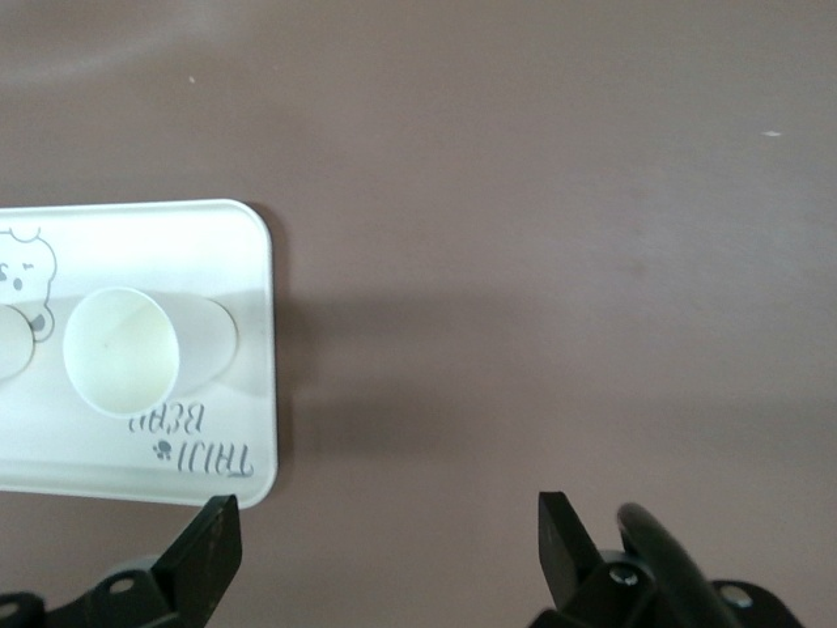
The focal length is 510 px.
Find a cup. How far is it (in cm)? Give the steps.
Pixel: (114, 347)
Edges: (142, 414), (155, 293)
Span in pixels = sqrt((155 - 142)**2 + (414 - 293)**2) = 122 px
True span ~ 7.3 cm
Distance = focal length * true span / span in pixels = 510 * 7.3 / 122 = 30.5 cm
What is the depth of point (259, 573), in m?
0.378
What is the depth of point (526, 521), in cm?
34.0
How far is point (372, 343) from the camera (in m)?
0.351
